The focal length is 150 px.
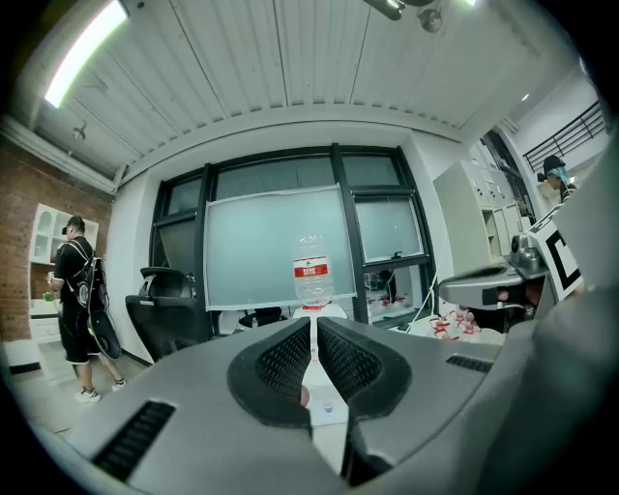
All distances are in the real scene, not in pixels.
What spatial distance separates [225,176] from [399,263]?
7.565ft

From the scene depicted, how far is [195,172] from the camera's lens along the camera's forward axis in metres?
1.549

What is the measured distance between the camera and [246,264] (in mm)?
1409

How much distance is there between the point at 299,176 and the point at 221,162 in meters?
1.052

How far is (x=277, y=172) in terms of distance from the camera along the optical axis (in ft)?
5.344

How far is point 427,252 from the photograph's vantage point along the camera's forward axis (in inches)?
54.11

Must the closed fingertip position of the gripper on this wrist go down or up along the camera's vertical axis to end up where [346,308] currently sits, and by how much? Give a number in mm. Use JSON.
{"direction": "down", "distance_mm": 591}

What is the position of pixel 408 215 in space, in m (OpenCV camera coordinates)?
(1.157, -0.377, 1.503)

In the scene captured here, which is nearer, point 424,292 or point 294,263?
point 294,263

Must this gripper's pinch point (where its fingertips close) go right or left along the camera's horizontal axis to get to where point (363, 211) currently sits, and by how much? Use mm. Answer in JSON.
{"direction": "right", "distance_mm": 564}

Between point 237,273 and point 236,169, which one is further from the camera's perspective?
point 236,169

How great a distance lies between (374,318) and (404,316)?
0.338 m

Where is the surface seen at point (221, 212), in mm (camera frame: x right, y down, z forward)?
(-1011, -398, 1485)

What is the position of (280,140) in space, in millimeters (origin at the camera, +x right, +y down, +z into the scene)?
(-342, -1214, 1427)

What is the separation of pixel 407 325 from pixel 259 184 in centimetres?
223.8

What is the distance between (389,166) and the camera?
1.657m

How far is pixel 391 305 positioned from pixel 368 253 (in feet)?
2.988

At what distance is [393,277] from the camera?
177.1 centimetres

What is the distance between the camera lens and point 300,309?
0.844 m

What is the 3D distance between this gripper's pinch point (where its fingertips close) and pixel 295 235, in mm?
1364

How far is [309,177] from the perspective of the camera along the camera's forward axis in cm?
162.0

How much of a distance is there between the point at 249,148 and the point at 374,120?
59.14 inches

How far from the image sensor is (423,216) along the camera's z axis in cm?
141.3

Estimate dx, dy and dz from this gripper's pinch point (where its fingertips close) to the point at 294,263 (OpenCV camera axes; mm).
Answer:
(-98, 41, 723)

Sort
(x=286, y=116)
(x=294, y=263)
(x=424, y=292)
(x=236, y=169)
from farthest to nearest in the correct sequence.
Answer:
(x=236, y=169)
(x=424, y=292)
(x=286, y=116)
(x=294, y=263)

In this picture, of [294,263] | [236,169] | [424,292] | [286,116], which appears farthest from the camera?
[236,169]
